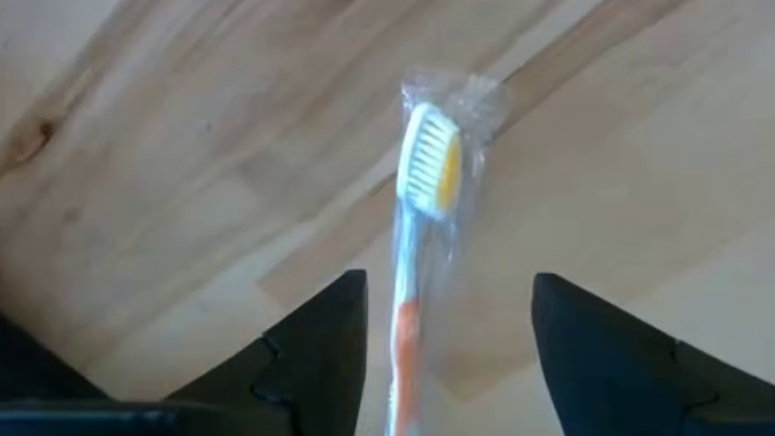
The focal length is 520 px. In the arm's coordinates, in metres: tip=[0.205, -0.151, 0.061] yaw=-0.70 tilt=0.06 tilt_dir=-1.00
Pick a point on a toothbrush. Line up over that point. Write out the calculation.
Toothbrush: pixel (433, 148)
Spot straight below the gripper: (422, 209)
Gap right in the image ≈ 0.002 m
Gap up in the image ≈ 0.019 m
Image right, in the arm's axes = (cos(yaw), sin(yaw)) = (cos(-0.70), sin(-0.70)) = (0.765, -0.644)
Image up, in the arm's axes = (-sin(yaw), cos(yaw)) = (0.644, 0.765)
Move = gap right × image right + gap up × image up = 0.002 × (0.765, -0.644) + 0.019 × (0.644, 0.765) = (0.014, 0.013) m
Target = tip + move = (0.205, -0.151) + (0.014, 0.013) = (0.219, -0.138) m
Distance to move = √(0.014² + 0.013²) = 0.019 m
Lined up before moving (within 0.02 m)? 0.019 < 0.02, so yes
